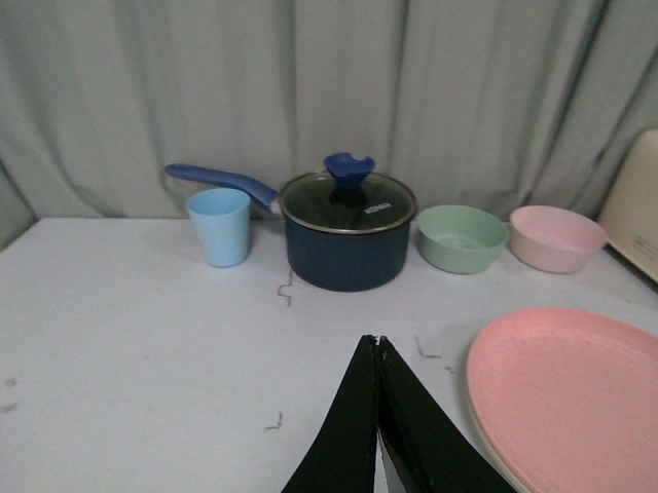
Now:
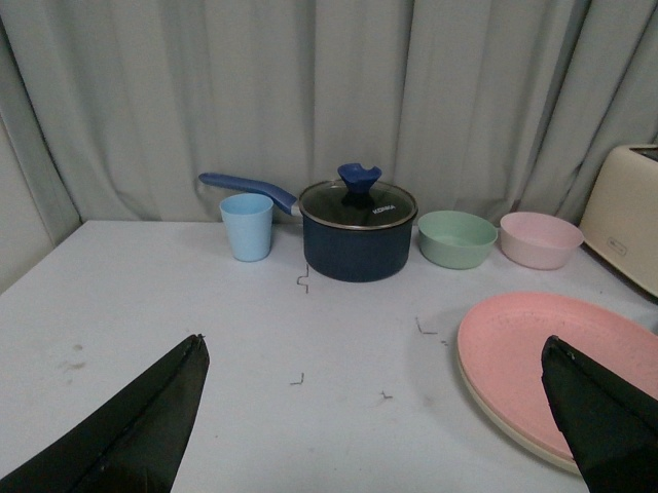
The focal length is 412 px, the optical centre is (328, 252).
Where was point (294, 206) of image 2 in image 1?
[274, 203]
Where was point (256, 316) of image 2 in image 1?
[228, 337]
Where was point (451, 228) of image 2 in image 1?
[455, 225]
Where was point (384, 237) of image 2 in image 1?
[378, 242]
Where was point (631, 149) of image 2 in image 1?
out of view
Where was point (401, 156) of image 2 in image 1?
[398, 144]
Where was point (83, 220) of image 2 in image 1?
[37, 217]
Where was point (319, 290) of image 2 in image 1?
[303, 302]
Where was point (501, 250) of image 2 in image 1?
[511, 250]
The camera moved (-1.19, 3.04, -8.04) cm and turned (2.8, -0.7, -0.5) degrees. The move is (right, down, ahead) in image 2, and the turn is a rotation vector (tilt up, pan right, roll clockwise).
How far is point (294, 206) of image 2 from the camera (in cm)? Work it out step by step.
In image 1: (274, 203)
Lens distortion: small
Corrected for the turn = (274, 203) rotated by (-2.8, 0.7, 0.5) degrees = (280, 223)
Disparity in y = 223 − 206 = 17 px
Pixels from centre = 223 − 252 = -29 px
Depth = (focal length × move down − pixels from centre × move ahead) / disparity = (412 × 3.04 − (-29) × (-8.04)) / 17 = (1252.48 − 233.16) / 17 = 1019.32 / 17 = 60.0 cm
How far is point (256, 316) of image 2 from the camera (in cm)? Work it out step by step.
In image 1: (228, 337)
Lens distortion: small
Corrected for the turn = (228, 337) rotated by (-2.8, 0.7, 0.5) degrees = (231, 357)
Disparity in y = 357 − 316 = 41 px
Pixels from centre = 357 − 252 = 105 px
Depth = (focal length × move down − pixels from centre × move ahead) / disparity = (412 × 3.04 − 105 × (-8.04)) / 41 = (1252.48 − (-844.2)) / 41 = 2096.68 / 41 = 51.1 cm
